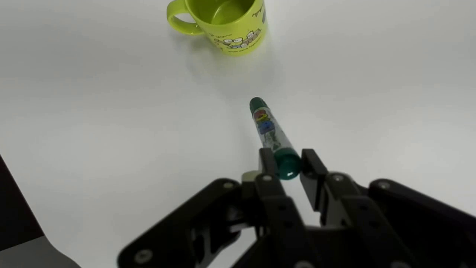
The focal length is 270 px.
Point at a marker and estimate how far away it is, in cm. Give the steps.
Position in the image: (275, 140)
Edge pixels: (262, 143), (284, 132)
Size in the image = √((284 − 262)² + (143 − 132)²) = 25 px
True size ≈ 1.7 cm
Distance = focal length × true size / size in the image = 270 × 1.7 / 25 = 18.4 cm
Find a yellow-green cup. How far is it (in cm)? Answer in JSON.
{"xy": [238, 21], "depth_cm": 27.8}
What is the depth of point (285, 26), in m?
0.375
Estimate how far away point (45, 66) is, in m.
0.446
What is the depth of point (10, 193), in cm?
49.3
